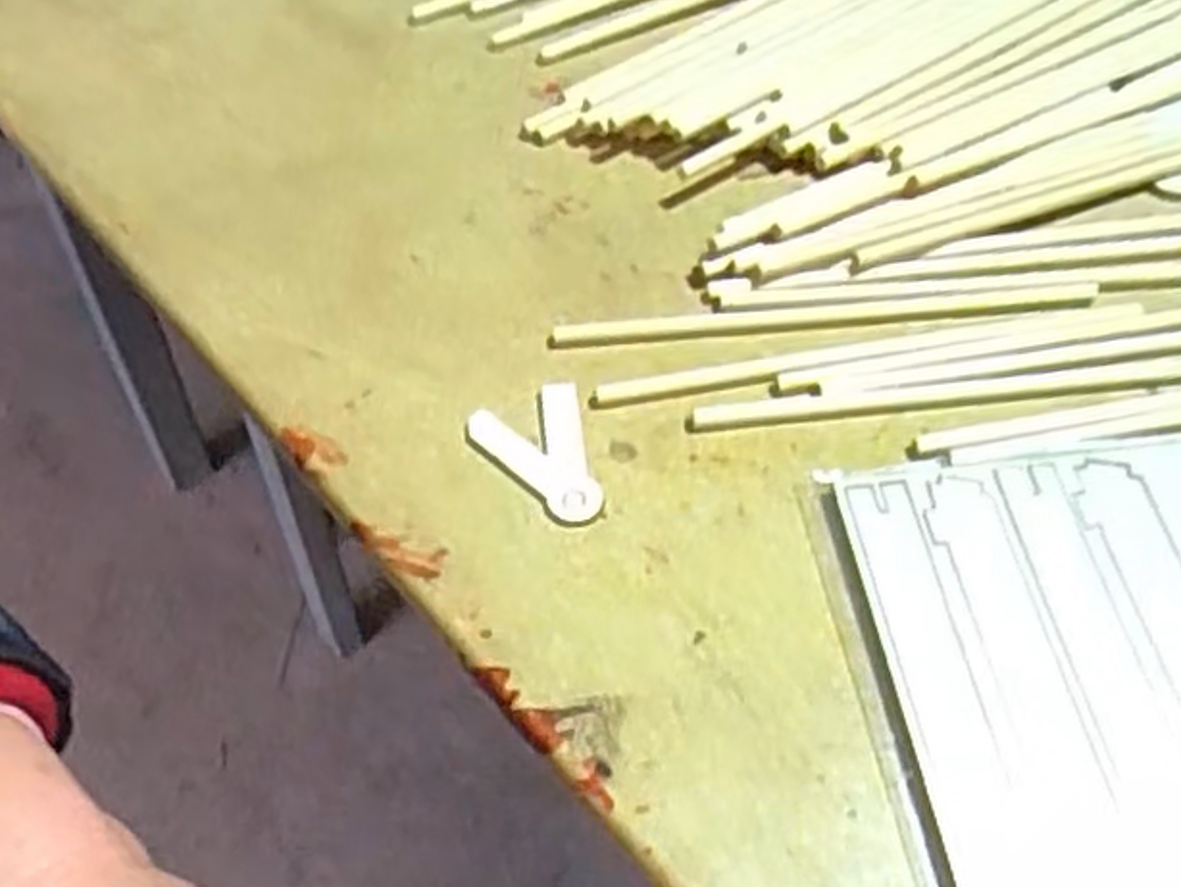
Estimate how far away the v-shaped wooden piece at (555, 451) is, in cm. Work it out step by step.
Edges: (543, 385), (580, 528)
Actual size ≈ 3.8 cm
Size in the image = √((580 − 543)² + (528 − 385)²) = 148 px
Focal length ≈ 1200 px
Distance = focal length × actual size / size in the image = 1200 × 3.8 / 148 = 30.8 cm
